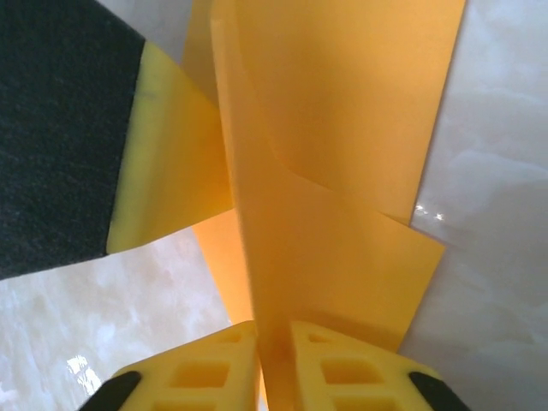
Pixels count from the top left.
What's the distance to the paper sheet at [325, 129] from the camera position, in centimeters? Approx. 9.3 centimeters.
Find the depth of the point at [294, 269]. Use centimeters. Approx. 8.7 centimeters.
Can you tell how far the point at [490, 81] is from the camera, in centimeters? Approx. 7.6 centimeters.
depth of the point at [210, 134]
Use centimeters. Approx. 7.6 centimeters.
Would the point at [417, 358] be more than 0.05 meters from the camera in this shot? Yes.
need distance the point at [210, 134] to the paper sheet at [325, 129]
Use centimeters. Approx. 3.4 centimeters.
